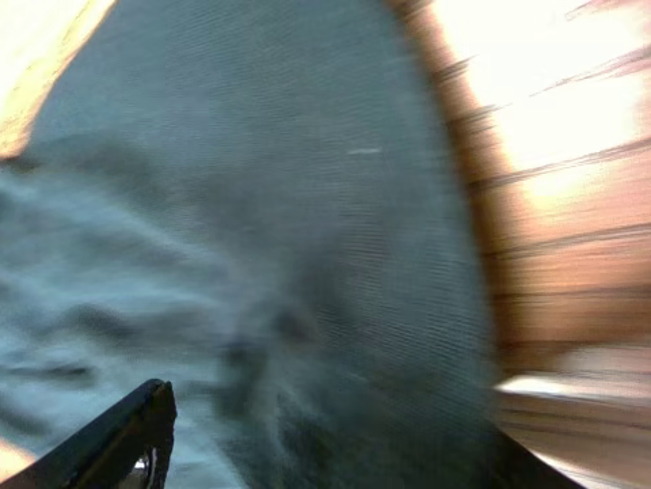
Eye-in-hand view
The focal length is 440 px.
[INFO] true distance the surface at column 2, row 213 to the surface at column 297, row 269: 15.9 centimeters.
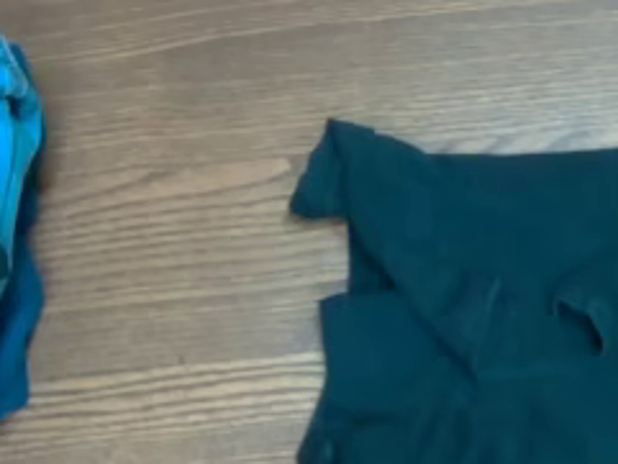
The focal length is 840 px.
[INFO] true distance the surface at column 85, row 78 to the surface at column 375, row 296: 23.8 centimeters.
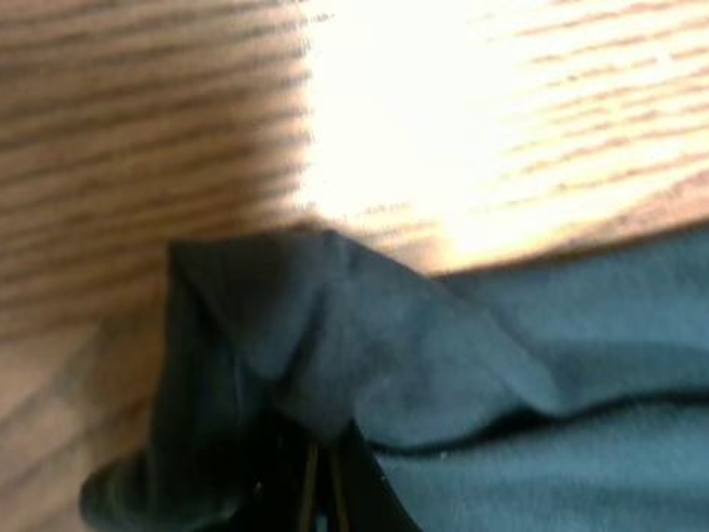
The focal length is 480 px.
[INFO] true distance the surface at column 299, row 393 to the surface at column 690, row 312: 9.2 centimeters.
